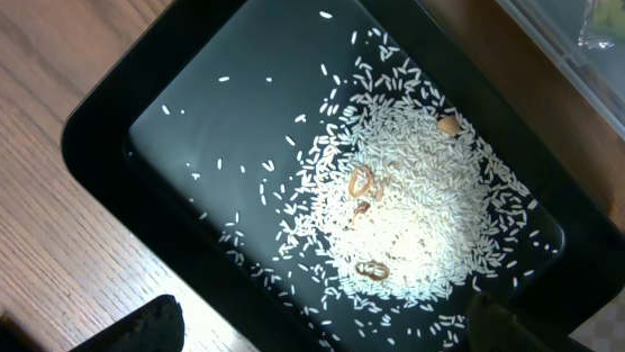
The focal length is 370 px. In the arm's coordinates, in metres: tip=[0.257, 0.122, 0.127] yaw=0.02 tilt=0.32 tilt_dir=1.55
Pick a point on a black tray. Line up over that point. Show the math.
Black tray: pixel (564, 294)
Spot straight below the gripper: (317, 209)
Offset right in the picture ≈ 0.149 m
Offset up in the picture ≈ -0.047 m
Picture right, in the arm's axes = (cos(yaw), sin(yaw)) = (cos(0.02), sin(0.02)) = (1.000, 0.020)
Picture up, in the arm's axes = (-sin(yaw), cos(yaw)) = (-0.020, 1.000)
Move = offset right · picture right + offset up · picture up = 0.149 · (1.000, 0.020) + (-0.047) · (-0.020, 1.000) = (0.150, -0.044) m
Goal = tip + move = (0.257, 0.122) + (0.150, -0.044) = (0.407, 0.078) m
Length of the move = √(0.150² + (-0.044)²) = 0.156 m
Lined up before moving (within 0.02 m)? 0.156 ≥ 0.02, so no
